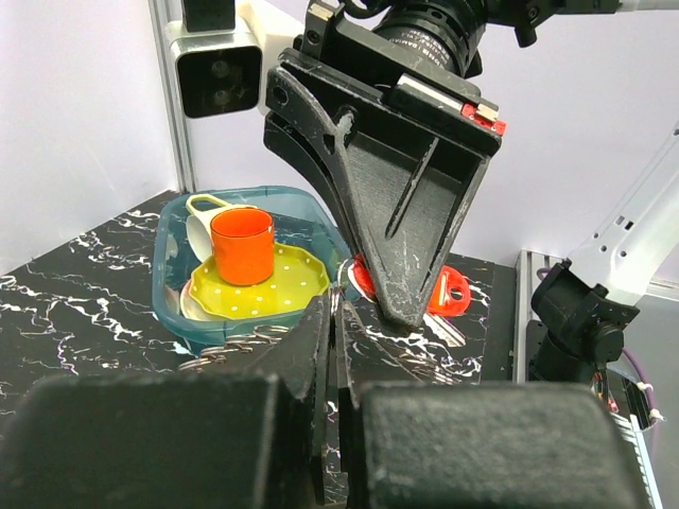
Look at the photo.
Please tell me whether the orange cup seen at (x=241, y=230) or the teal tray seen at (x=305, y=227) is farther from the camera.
The teal tray
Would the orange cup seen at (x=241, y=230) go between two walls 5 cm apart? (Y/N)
N
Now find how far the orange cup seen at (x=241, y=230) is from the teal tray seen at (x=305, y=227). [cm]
17.8 cm
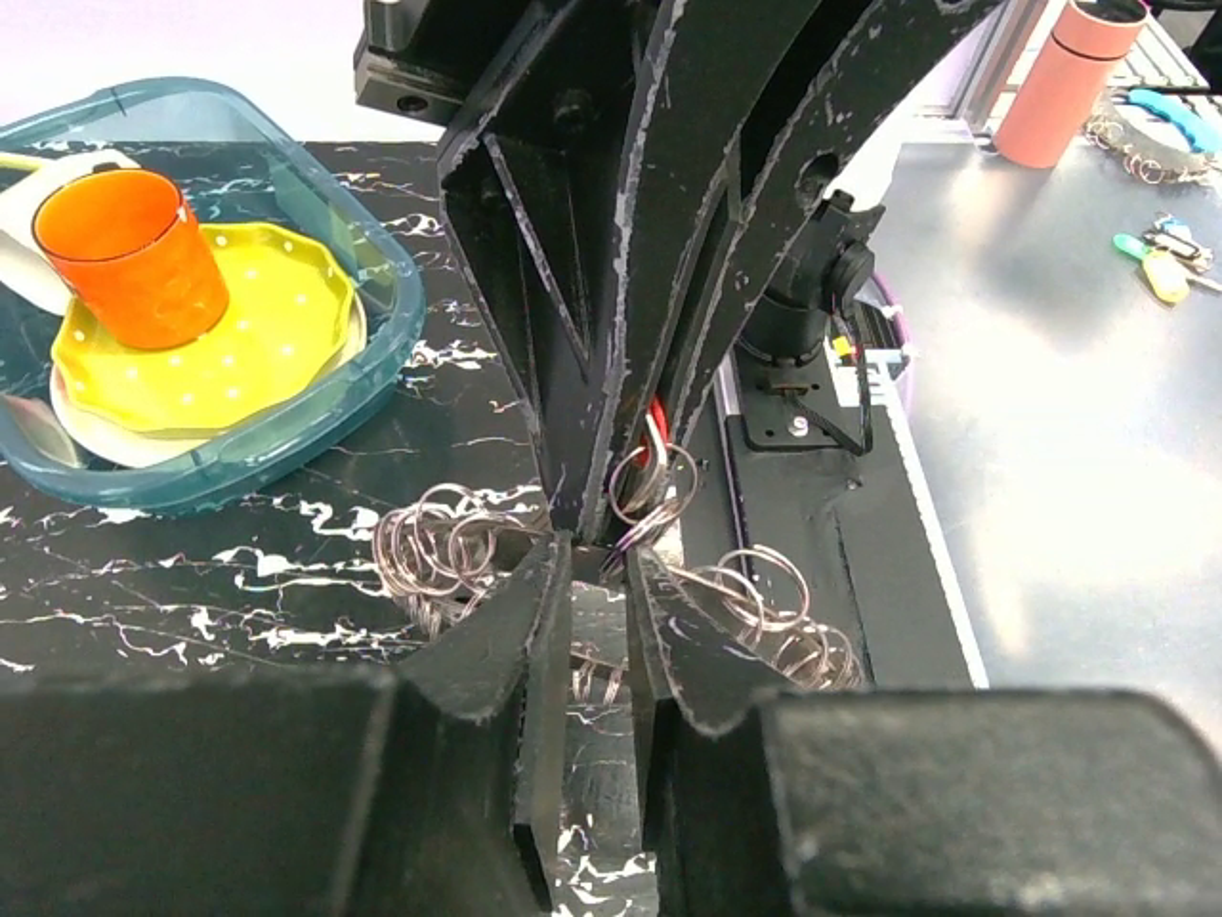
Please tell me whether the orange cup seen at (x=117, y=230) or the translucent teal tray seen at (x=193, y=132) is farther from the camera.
The translucent teal tray
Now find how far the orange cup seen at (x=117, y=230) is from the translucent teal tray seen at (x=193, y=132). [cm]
18.1 cm
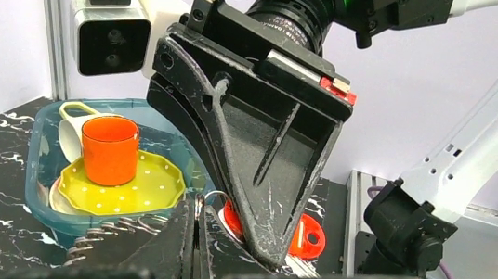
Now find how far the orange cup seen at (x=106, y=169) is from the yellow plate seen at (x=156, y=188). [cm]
8.6 cm
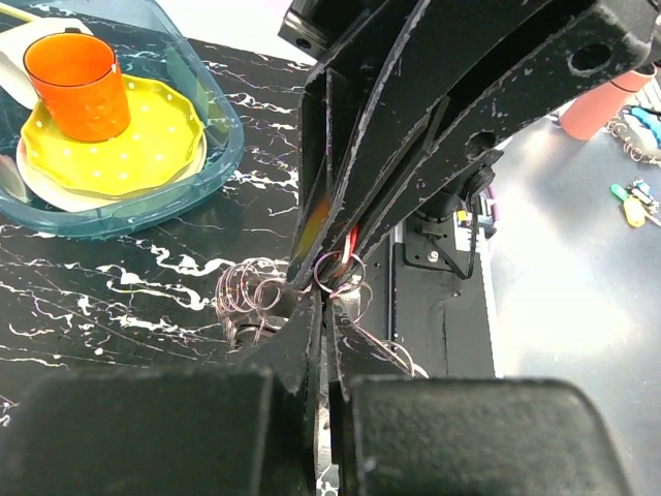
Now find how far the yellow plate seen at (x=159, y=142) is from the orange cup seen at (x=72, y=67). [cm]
11.7 cm
